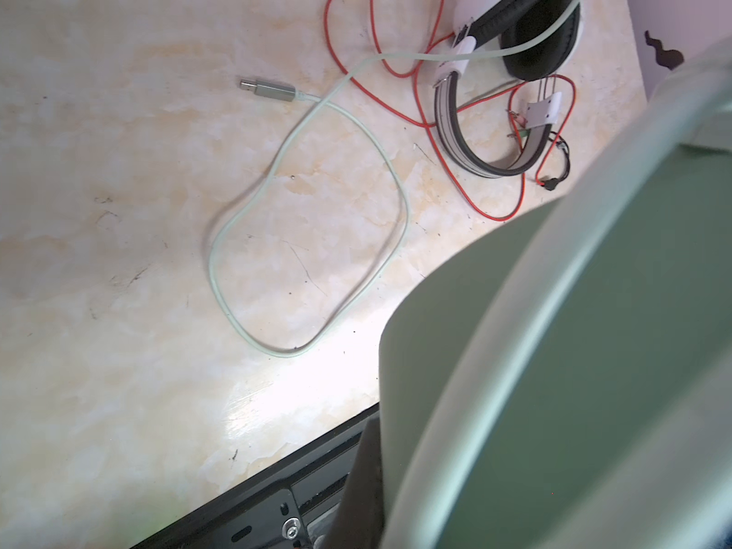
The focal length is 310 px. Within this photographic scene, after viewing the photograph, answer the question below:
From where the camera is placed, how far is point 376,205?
1.074ft

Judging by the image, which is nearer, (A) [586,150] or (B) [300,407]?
(B) [300,407]

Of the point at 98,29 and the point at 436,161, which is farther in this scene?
the point at 436,161

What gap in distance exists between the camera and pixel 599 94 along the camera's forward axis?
1.542 feet

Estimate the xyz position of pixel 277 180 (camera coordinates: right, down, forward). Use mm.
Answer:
(-82, -83, 291)

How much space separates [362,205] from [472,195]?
150 millimetres

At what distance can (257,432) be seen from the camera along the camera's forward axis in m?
0.287

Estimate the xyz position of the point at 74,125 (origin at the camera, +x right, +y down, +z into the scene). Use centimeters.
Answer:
(-21.5, -10.4, 23.9)

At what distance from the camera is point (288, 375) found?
0.296 m

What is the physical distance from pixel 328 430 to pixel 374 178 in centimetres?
24.4

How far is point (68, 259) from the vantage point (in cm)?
23.9

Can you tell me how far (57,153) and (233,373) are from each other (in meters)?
0.200

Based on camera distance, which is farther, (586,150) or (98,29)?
(586,150)

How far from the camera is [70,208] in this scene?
239 millimetres

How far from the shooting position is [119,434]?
0.826ft

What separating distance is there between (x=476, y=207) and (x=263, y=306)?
26.8 centimetres

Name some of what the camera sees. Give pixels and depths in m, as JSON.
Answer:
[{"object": "plug", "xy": [271, 90], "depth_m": 0.285}, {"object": "white-and-black headphones", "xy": [451, 137], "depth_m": 0.331}]

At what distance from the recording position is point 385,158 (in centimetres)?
32.9
